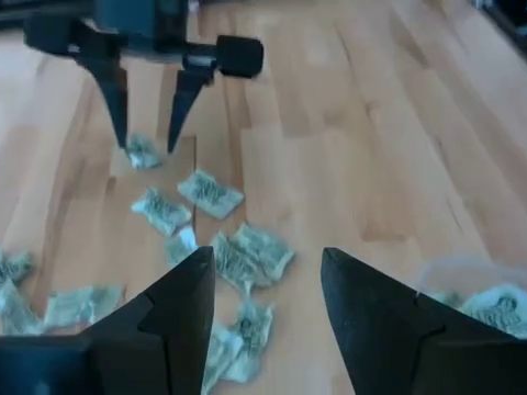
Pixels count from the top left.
How much lateral travel brings the tool tip in line with the tub at 481,302 in centimeters? Roughly is fine.
=> 13 centimetres to the right
Does the robot need to move its hand up or down, as its camera sees things, to point at the tub at 481,302?
=> down
How far must the end effector move forward until its tips are level with the tub at 481,302 in centimeters? Roughly is fine.
=> 8 centimetres
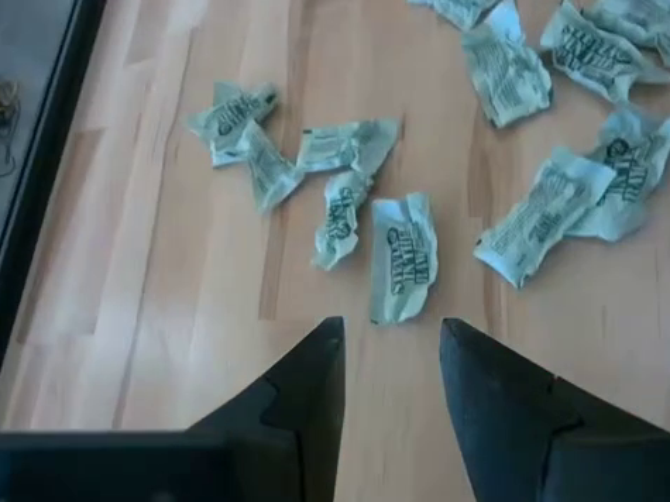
How much lateral travel brings the tool tip in line with the crumpled packet at 401,275 in centimeters? Roughly is fine.
=> 1 centimetre to the right
How far must the end effector move forward until its tips are level with the crumpled packet at 401,275 in centimeters? Roughly is fine.
=> 9 centimetres
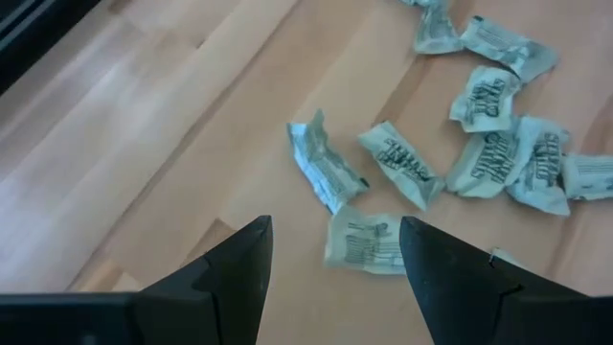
How much lateral travel brings the tool tip in line with the packets at 364,242 in centimeters? Roughly is fine.
=> 2 centimetres to the right
How far must the end effector move forward until its tips are level with the packets at 364,242 in centimeters? Roughly is fine.
=> 5 centimetres
